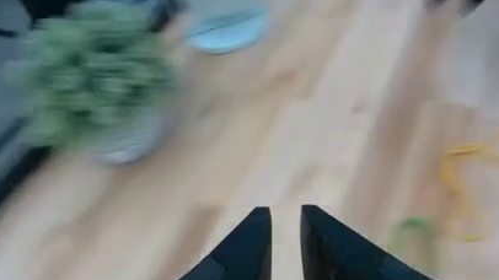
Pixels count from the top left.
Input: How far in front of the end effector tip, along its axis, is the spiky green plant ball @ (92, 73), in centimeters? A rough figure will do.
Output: 23
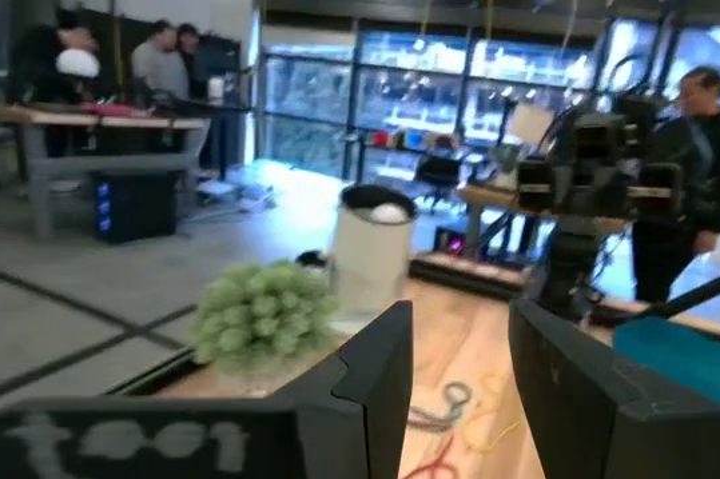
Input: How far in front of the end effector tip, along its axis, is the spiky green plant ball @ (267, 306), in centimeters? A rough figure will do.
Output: 26
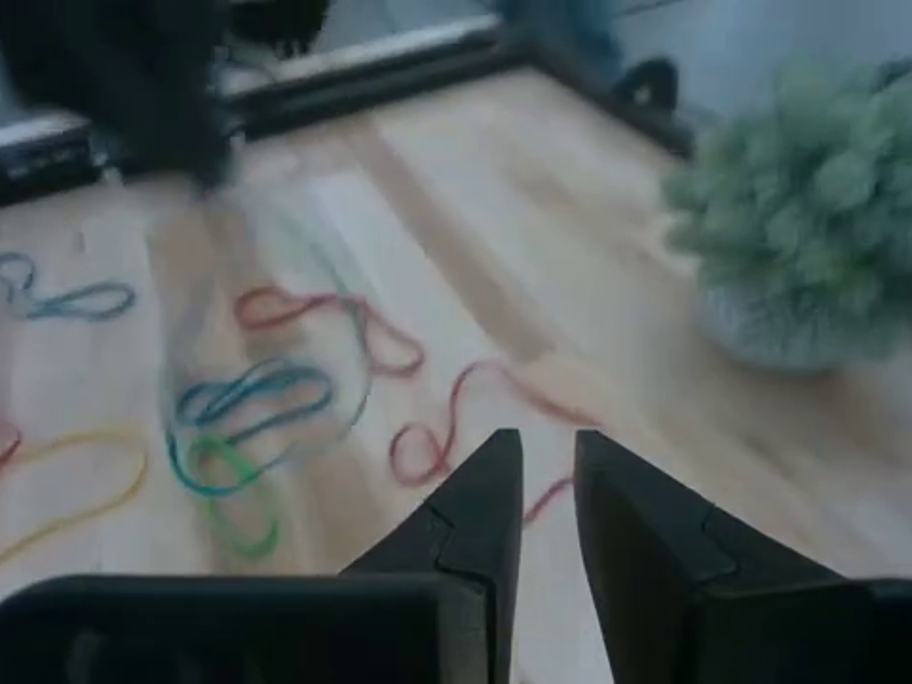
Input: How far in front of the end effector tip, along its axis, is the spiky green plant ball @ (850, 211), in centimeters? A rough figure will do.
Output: 15
